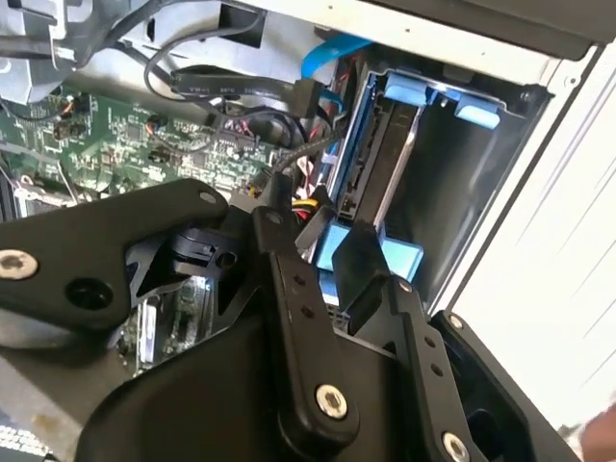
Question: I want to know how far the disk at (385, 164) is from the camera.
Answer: Roughly 17.5 cm from the viewpoint.

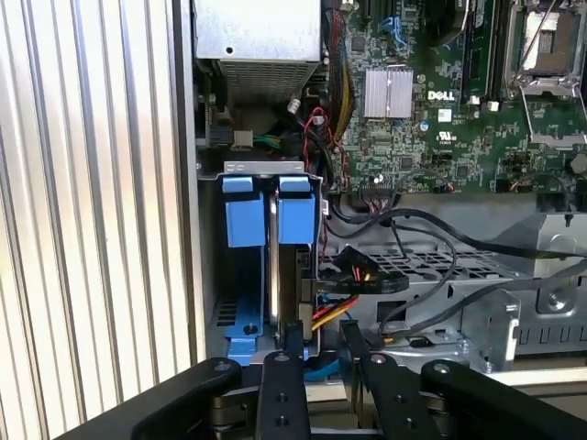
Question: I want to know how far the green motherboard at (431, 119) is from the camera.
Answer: Roughly 34.3 cm from the viewpoint.

